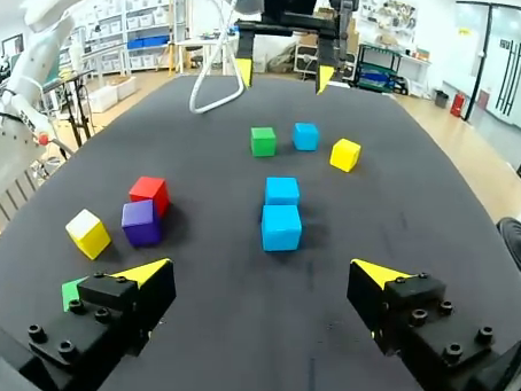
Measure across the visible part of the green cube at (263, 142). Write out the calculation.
Real span ≈ 4.0 cm
Edges: (263, 127), (263, 156)
Span in pixels = 156 − 127 = 29 px
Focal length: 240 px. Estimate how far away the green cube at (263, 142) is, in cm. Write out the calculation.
Depth = focal length × real span / span in pixels = 240 × 4.0 / 29 = 33.1 cm
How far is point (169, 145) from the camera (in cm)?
34.6
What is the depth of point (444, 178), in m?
0.327
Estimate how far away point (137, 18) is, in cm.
334.8
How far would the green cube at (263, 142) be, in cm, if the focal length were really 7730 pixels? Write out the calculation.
Depth = focal length × real span / span in pixels = 7730 × 4.0 / 29 = 1066.2 cm
